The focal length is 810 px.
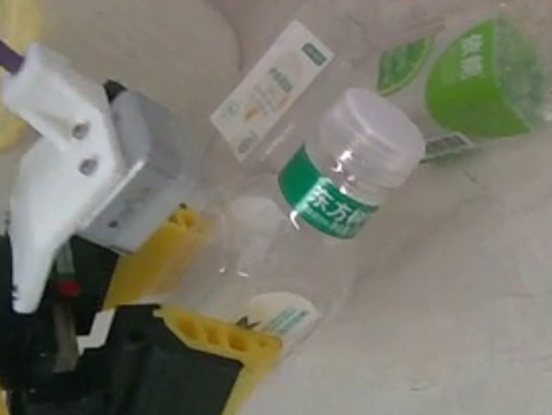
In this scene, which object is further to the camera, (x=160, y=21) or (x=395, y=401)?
(x=160, y=21)

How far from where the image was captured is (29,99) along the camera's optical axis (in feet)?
0.891

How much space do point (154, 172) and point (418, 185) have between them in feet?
0.746

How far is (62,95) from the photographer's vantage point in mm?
270

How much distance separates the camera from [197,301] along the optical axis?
327 mm

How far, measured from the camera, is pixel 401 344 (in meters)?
0.422

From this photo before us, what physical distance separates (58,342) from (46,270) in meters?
0.026

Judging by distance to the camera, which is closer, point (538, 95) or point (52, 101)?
point (52, 101)

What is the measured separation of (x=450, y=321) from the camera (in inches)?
16.01

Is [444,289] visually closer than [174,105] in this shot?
Yes

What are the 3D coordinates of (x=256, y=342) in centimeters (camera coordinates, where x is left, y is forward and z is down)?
(0.6, 32.1, 5.1)

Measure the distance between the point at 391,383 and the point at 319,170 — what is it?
0.517 ft

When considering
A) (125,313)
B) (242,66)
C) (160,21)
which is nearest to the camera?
(125,313)

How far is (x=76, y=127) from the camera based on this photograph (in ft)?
0.898

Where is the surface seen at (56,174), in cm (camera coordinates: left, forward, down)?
(7.1, 27.7, -1.2)

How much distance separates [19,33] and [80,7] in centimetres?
4.8

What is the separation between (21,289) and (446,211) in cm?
23.4

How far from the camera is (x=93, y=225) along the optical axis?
0.272m

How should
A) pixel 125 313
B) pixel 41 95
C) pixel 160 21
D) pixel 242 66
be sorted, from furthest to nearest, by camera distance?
pixel 242 66 → pixel 160 21 → pixel 125 313 → pixel 41 95

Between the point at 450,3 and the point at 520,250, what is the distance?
0.137 m

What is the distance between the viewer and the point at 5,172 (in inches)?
21.32

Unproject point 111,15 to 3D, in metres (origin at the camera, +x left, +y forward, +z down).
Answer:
(0.105, 0.528, -0.125)

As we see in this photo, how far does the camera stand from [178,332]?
0.979 ft
